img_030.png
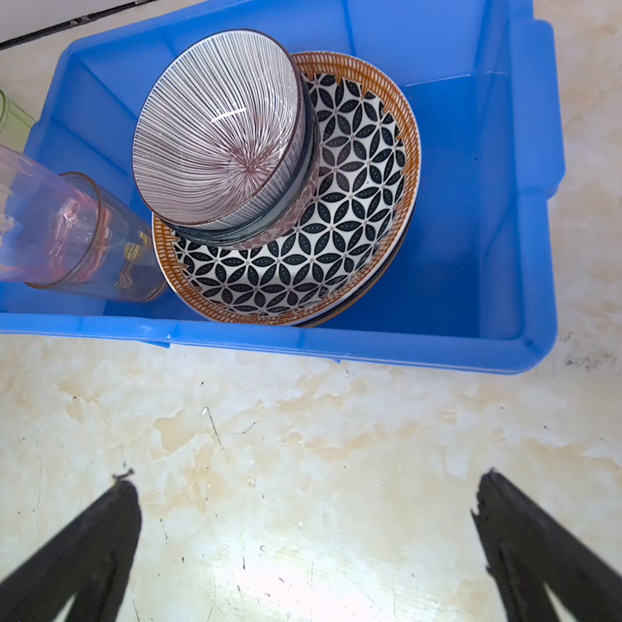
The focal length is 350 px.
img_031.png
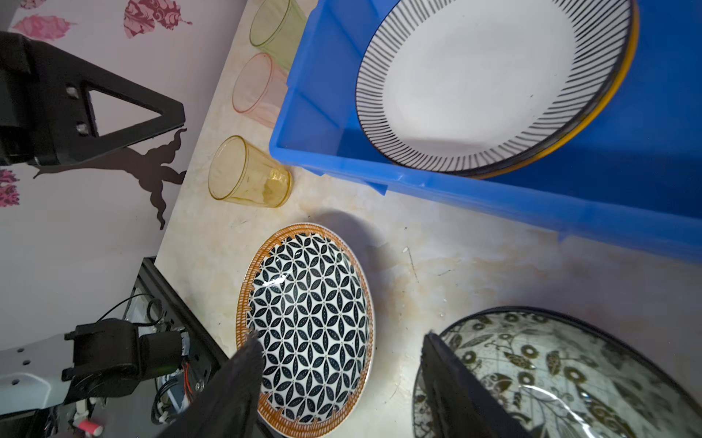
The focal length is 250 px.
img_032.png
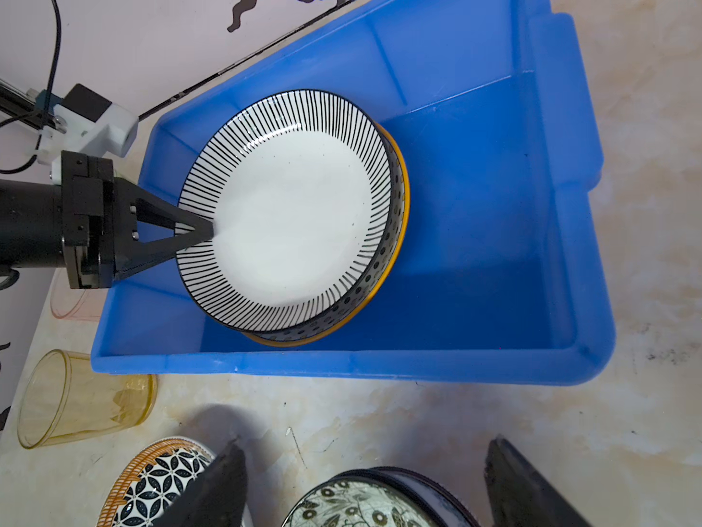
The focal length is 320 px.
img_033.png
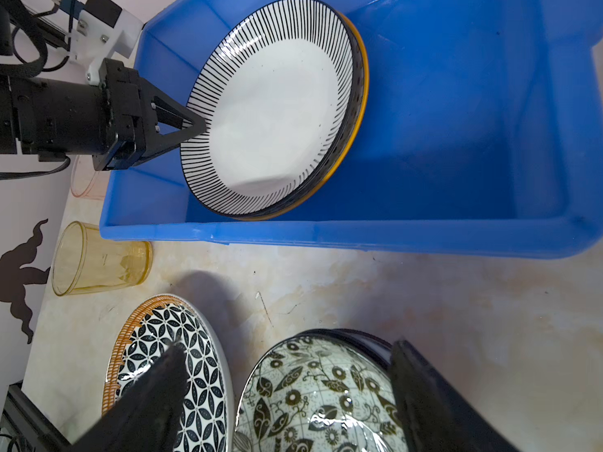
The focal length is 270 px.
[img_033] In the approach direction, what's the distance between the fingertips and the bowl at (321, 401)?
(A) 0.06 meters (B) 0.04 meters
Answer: (B)
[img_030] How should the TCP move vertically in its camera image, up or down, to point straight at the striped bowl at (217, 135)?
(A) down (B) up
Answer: (B)
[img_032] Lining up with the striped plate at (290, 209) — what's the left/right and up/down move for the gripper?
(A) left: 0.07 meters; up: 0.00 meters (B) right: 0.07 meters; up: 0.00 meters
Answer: (A)
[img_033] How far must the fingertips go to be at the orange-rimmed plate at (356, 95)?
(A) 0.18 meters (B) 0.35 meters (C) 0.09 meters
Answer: (A)
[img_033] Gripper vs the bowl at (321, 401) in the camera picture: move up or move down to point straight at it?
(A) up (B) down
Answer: (B)
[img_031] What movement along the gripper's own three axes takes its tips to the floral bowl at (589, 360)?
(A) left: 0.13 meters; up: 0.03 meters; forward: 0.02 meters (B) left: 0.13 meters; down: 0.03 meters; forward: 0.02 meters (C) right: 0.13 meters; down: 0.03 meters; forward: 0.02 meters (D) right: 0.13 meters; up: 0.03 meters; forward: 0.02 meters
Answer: (C)
